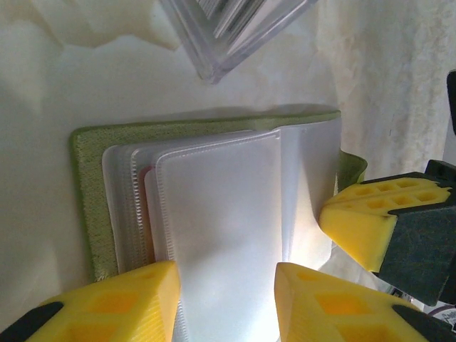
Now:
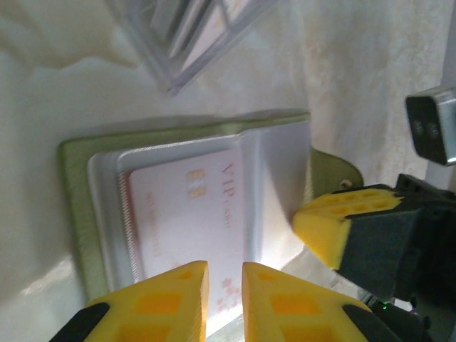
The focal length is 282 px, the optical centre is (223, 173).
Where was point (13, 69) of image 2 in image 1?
[42, 46]
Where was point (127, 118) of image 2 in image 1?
[165, 108]
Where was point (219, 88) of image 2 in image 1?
[258, 77]
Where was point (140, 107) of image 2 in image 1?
[179, 96]
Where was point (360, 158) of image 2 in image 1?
[385, 155]
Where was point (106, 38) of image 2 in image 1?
[144, 13]
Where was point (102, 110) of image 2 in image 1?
[139, 98]
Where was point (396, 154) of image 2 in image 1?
[416, 151]
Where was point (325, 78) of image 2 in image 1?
[357, 70]
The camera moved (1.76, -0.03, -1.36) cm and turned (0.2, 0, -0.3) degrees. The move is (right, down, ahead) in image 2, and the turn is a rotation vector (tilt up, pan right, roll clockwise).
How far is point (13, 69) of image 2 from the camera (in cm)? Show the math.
In image 1: (42, 46)
Lens distortion: small
With the camera's turn undone = (42, 46) rotated by (-0.2, 0, 0.3) degrees = (43, 46)
Parallax in x = 43 - 13 = 30 px
Pixels from centre = 43 - 223 = -180 px
Depth = (focal length * move right - pixels from centre * move ahead) / parallax = (282 * 1.76 - (-180) * (-1.36)) / 30 = (496.32 - 244.8) / 30 = 251.52 / 30 = 8.4 cm
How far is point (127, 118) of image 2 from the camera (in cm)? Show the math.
In image 1: (165, 108)
Lens distortion: small
With the camera's turn undone = (165, 108) rotated by (-0.2, 0, 0.3) degrees = (165, 109)
Parallax in x = 165 - 127 = 38 px
Pixels from centre = 165 - 223 = -58 px
Depth = (focal length * move right - pixels from centre * move ahead) / parallax = (282 * 1.76 - (-58) * (-1.36)) / 38 = (496.32 - 78.88) / 38 = 417.44 / 38 = 11.0 cm
